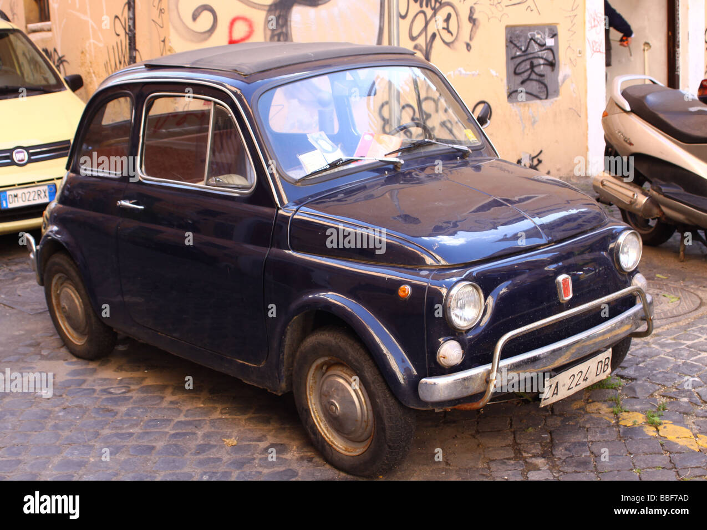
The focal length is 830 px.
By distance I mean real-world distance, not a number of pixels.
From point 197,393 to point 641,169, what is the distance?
425 centimetres

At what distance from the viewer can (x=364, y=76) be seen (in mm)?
4531

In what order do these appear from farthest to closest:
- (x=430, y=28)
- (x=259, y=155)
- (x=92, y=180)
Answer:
1. (x=430, y=28)
2. (x=92, y=180)
3. (x=259, y=155)

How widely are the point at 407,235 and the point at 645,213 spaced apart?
3942 mm

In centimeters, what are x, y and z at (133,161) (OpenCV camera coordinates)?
(-127, -60, 484)

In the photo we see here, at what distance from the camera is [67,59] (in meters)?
11.9

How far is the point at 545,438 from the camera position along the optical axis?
13.5ft

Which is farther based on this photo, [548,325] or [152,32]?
[152,32]

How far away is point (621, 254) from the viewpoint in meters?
4.02

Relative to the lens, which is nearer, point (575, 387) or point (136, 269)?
point (575, 387)

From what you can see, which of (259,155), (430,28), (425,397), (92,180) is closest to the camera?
(425,397)

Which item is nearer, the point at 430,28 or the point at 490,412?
the point at 490,412

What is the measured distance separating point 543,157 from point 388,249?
23.7 ft

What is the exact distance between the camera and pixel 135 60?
10524mm

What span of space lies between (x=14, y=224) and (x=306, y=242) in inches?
190

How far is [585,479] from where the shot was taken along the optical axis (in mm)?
3710

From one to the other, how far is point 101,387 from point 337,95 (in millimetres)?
2296

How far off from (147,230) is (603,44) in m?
7.56

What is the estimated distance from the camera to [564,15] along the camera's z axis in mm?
10102

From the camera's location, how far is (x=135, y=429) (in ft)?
14.7

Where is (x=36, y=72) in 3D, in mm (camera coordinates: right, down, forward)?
(-3359, -2041, 8854)

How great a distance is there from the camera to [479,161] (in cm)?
458

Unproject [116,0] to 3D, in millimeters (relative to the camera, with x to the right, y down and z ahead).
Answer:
(-3002, -3350, 10595)
